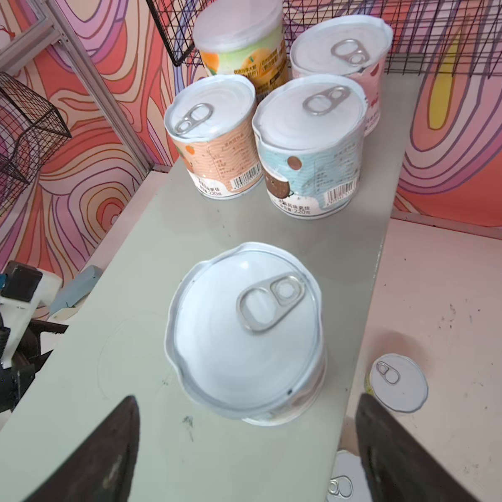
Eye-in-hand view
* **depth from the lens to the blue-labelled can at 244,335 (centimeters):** 12.5
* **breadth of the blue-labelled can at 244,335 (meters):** 0.074
